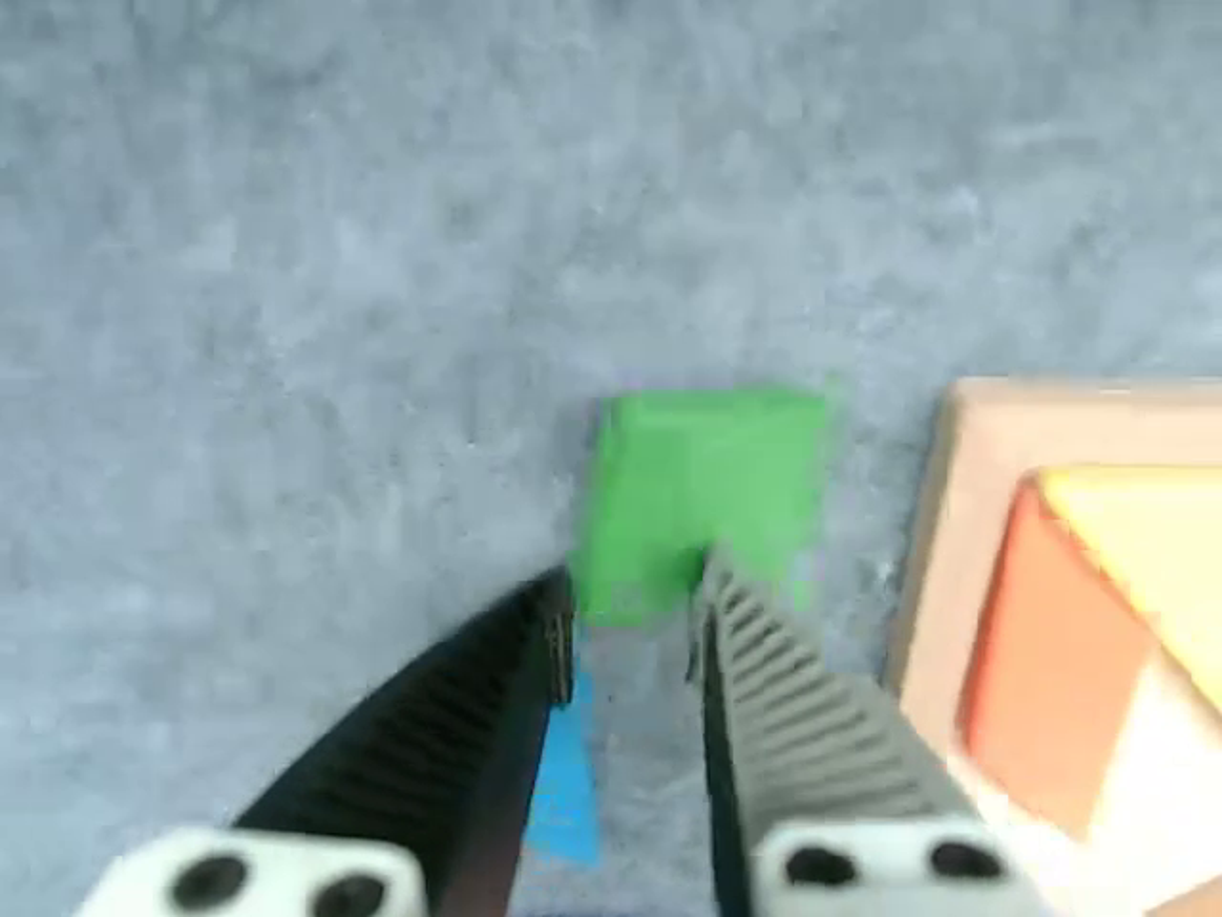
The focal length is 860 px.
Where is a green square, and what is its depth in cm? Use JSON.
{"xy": [697, 469], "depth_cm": 12.1}
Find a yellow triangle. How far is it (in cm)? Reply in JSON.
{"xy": [1148, 524], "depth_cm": 12.0}
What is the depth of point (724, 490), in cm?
12.4
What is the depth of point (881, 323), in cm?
11.4
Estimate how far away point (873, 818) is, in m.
0.077
